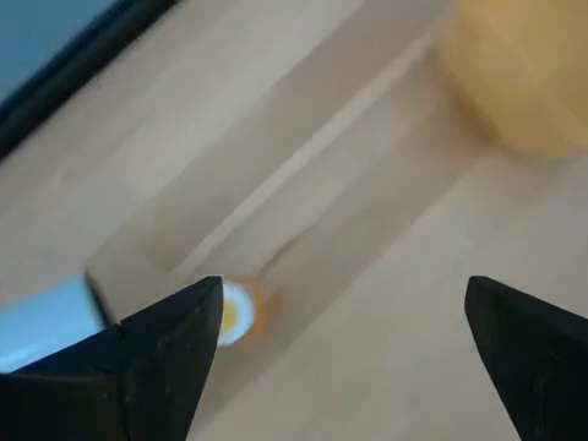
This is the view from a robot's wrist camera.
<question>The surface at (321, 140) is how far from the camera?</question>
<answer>Approximately 0.288 m.</answer>
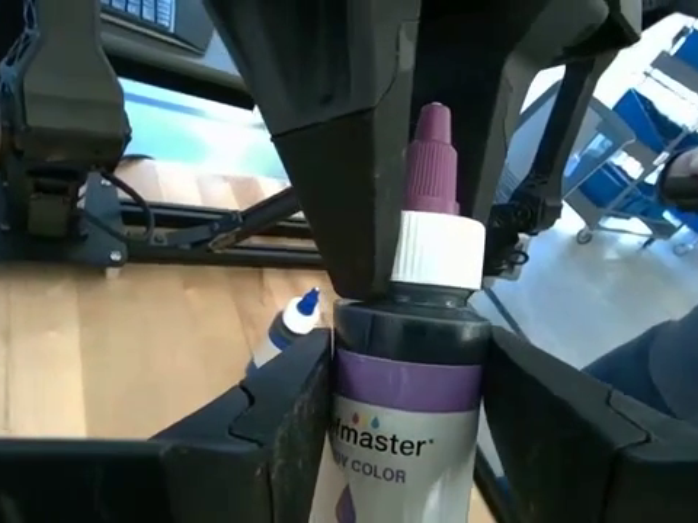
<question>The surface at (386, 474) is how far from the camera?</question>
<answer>Approximately 0.087 m.</answer>
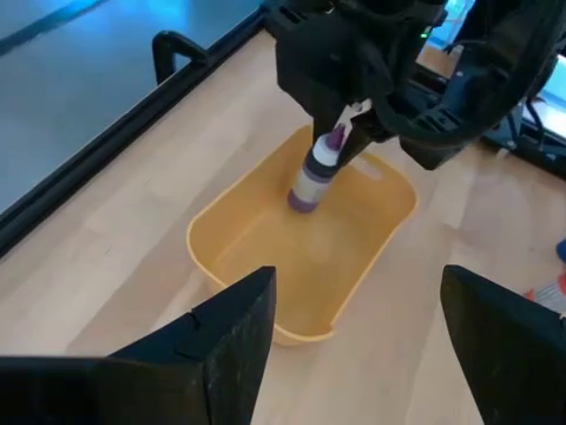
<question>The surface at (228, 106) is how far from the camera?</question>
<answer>Approximately 0.502 m.</answer>
